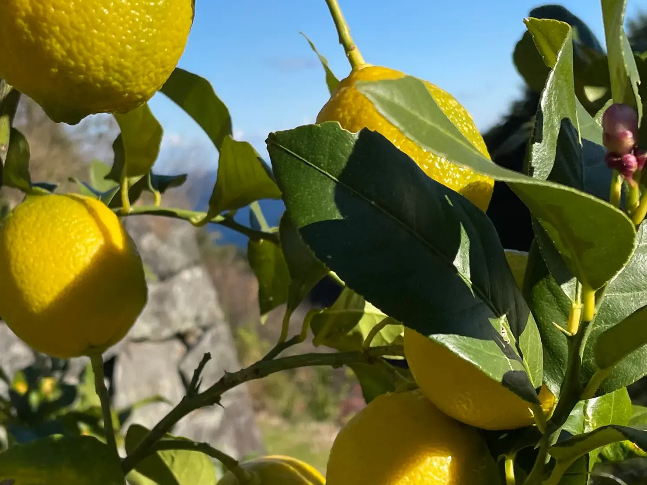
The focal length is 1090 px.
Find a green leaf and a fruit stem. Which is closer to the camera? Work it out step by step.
Green leaf: at (549, 202), depth ≈ 29.9 cm
Fruit stem: at (342, 30), depth ≈ 43.8 cm
Compare the depths: 29.9 < 43.8
Closer: green leaf
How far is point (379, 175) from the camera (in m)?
0.340
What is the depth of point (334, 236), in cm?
33.6
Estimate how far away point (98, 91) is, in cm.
36.1
